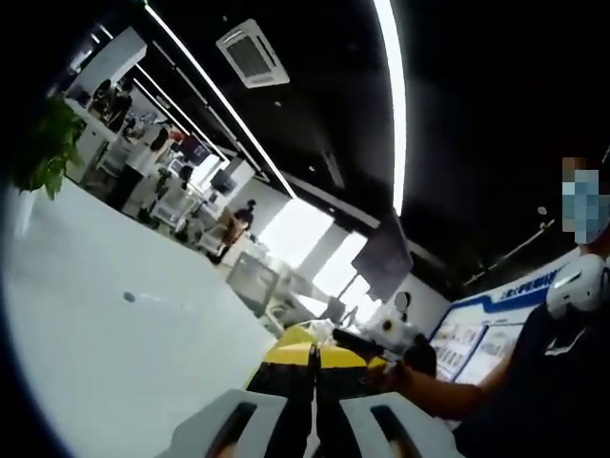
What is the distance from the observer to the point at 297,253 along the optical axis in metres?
5.249

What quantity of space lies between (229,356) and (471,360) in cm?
239.5

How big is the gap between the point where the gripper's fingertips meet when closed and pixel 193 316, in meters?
0.630

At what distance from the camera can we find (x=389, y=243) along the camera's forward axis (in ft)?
3.328

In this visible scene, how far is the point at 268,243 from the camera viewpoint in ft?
18.107

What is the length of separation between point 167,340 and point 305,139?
373.9cm

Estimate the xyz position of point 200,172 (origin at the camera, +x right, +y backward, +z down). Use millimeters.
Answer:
(-3809, -5564, -2533)

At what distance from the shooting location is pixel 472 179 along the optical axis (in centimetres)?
166.0

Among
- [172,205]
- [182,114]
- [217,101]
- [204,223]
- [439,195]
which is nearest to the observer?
[172,205]

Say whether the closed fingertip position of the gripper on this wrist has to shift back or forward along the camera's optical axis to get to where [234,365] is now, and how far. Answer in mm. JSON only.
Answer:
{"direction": "forward", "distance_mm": 381}

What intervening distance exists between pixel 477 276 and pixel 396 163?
264.7 centimetres

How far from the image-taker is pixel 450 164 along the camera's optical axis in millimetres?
1751

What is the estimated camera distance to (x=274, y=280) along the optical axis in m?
1.712

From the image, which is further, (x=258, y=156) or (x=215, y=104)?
(x=258, y=156)

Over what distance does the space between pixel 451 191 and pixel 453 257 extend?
163.3 cm

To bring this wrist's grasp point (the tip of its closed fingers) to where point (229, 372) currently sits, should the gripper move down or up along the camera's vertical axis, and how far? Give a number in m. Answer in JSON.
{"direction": "down", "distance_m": 0.301}

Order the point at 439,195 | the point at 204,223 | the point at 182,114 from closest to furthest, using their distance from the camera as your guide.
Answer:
the point at 439,195
the point at 204,223
the point at 182,114

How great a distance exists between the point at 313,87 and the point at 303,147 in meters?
1.642

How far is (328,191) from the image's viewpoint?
466.6 cm

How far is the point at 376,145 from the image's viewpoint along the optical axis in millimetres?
2473

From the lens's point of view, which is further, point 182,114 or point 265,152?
point 182,114

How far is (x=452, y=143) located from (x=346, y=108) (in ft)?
4.548

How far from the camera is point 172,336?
1.334 feet

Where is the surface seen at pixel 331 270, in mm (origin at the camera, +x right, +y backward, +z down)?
(382, -4896, 532)

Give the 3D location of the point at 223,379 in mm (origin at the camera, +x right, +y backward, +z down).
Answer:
(-246, -415, 348)

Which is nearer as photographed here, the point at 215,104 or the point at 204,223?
the point at 204,223

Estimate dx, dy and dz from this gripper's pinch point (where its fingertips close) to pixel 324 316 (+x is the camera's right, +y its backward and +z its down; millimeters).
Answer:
(50, -894, 303)
